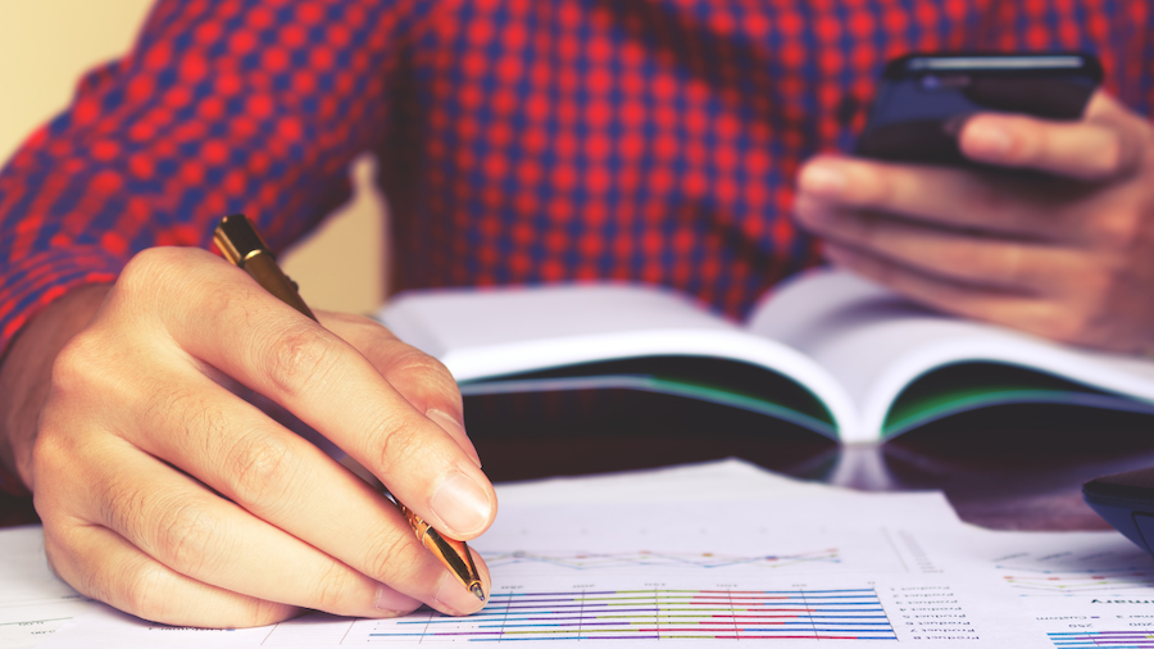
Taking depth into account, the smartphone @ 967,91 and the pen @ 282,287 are 26.2 centimeters apart.
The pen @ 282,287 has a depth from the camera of 26.1 centimeters.
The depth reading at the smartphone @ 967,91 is 40.6 centimeters.
